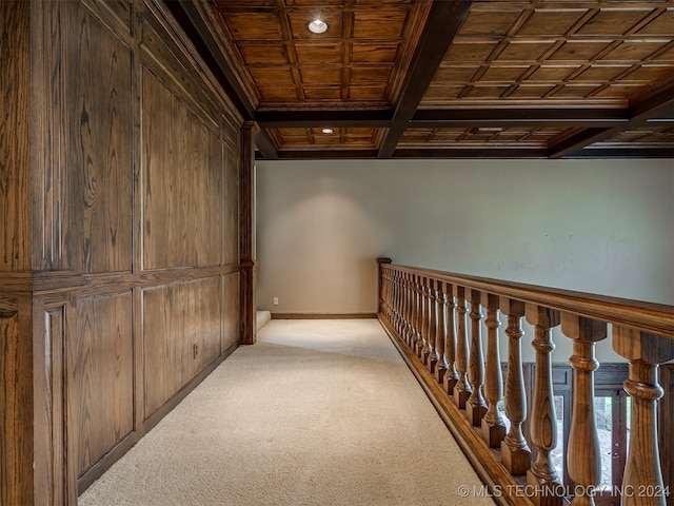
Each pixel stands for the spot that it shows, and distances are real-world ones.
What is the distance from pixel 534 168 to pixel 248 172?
4.43 meters

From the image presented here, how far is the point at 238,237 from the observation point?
4.07 m

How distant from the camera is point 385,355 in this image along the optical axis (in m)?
3.58

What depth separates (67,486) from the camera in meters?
1.25

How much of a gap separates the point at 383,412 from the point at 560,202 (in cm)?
519

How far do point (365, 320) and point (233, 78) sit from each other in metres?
3.69

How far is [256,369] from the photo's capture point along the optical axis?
3.16m

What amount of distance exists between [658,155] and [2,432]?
7794 millimetres

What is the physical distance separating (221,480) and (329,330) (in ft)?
11.0

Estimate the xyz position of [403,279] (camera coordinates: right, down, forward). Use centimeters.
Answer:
(65, 26, 385)

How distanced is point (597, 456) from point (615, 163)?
643cm

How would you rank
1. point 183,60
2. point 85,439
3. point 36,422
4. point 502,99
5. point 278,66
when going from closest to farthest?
point 36,422
point 85,439
point 183,60
point 278,66
point 502,99

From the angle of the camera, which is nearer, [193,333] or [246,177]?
[193,333]

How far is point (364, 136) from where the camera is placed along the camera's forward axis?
5309 millimetres

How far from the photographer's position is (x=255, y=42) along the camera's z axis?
2898 mm

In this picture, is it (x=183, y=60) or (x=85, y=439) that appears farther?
(x=183, y=60)

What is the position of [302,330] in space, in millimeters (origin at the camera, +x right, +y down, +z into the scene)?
(-428, 969, 4934)

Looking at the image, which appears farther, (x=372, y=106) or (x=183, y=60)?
(x=372, y=106)

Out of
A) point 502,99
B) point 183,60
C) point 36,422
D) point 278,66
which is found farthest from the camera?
point 502,99

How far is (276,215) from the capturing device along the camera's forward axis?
19.6ft

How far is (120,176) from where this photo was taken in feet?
5.83

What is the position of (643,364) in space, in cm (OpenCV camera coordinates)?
(64, 23, 82)

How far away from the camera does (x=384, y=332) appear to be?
4754 mm
